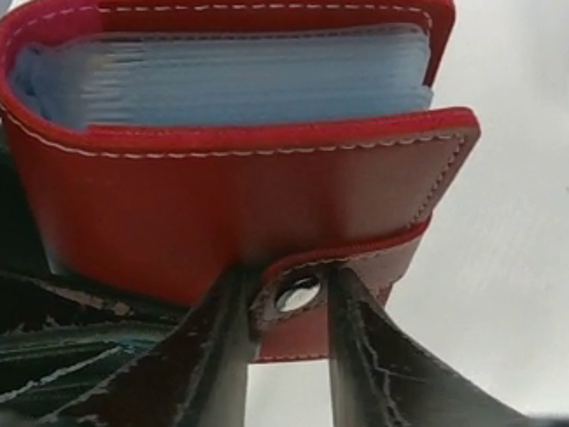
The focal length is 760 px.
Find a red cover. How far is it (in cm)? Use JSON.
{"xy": [167, 203], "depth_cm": 11.7}
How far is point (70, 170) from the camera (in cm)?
10.9
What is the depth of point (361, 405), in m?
0.082
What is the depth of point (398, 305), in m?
0.398
